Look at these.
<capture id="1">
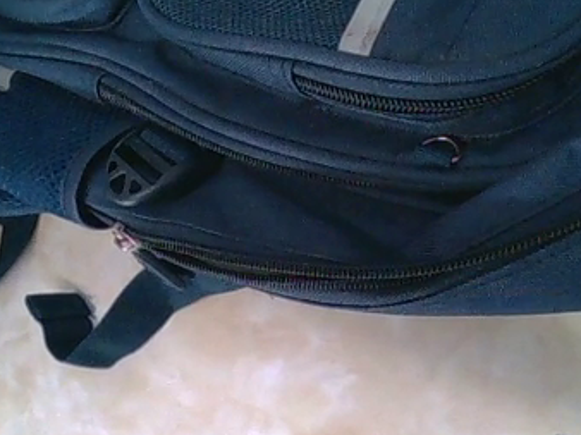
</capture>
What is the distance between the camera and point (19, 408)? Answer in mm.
311mm
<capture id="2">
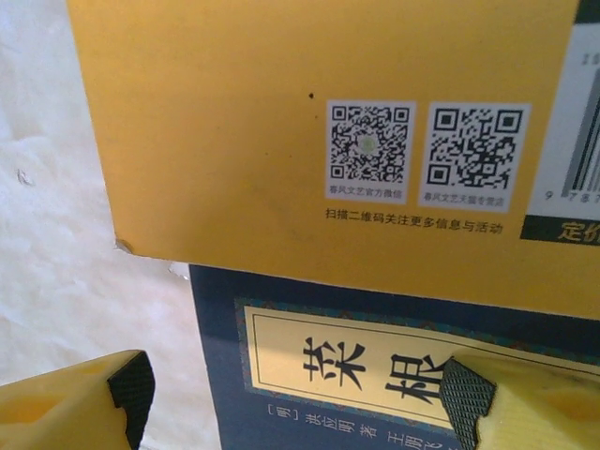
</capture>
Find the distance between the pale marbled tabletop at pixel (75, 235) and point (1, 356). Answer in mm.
97mm
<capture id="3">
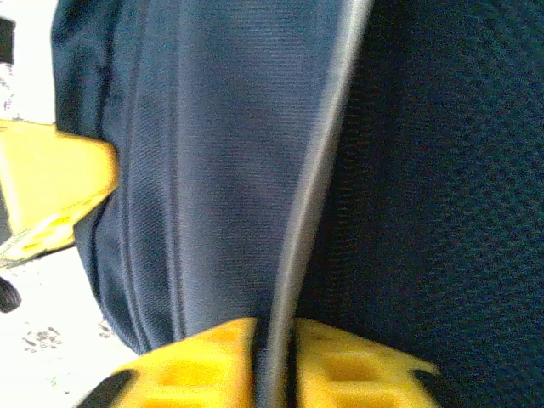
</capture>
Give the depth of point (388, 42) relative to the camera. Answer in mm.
68mm
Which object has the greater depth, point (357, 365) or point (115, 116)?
Point (115, 116)
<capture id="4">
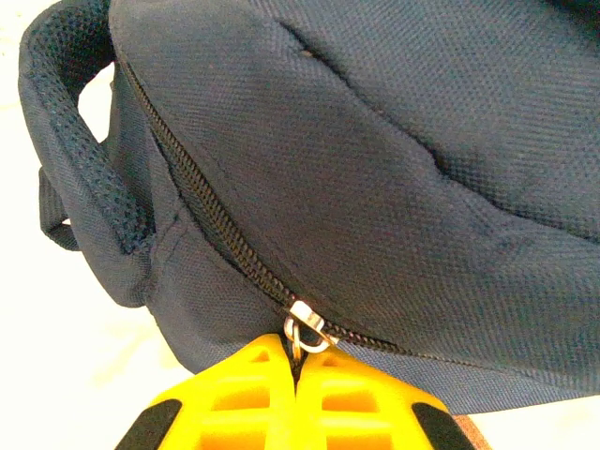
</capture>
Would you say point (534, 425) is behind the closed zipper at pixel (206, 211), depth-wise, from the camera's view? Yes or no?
Yes
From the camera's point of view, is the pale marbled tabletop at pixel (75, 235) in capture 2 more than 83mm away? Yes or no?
Yes
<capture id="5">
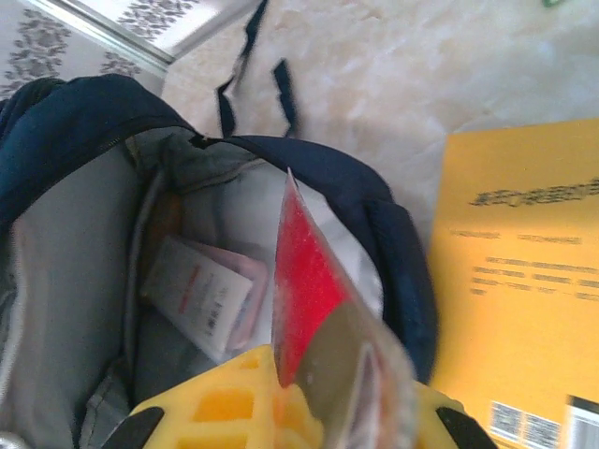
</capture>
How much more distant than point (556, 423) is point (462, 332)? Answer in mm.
40mm
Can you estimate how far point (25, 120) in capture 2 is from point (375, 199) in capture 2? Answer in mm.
107mm
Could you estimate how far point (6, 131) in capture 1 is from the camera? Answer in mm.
274mm
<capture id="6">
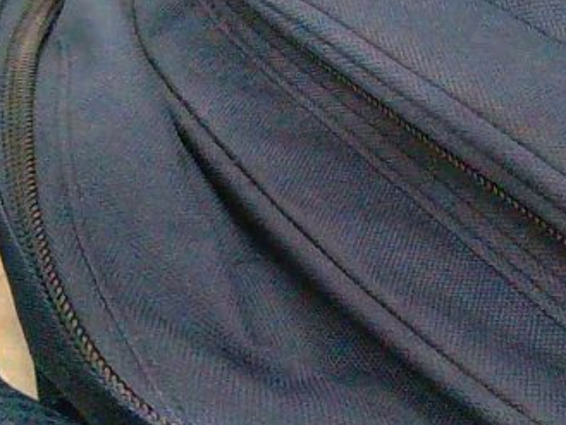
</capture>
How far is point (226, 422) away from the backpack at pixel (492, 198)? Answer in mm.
57mm
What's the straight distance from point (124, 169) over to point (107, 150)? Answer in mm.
6mm
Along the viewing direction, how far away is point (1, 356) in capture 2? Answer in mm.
167mm
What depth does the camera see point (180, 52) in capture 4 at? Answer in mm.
72mm
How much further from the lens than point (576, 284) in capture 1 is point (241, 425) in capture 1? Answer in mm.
93mm
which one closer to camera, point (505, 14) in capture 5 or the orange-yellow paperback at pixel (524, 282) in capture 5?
The orange-yellow paperback at pixel (524, 282) in capture 5
